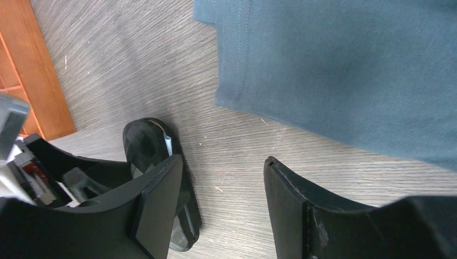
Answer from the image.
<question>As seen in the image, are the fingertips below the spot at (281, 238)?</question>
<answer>no</answer>
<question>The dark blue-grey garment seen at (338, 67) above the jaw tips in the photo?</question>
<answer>yes</answer>
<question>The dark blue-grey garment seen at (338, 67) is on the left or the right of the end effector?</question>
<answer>right</answer>
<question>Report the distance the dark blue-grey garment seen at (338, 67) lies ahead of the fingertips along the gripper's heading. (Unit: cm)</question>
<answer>around 3.3cm</answer>
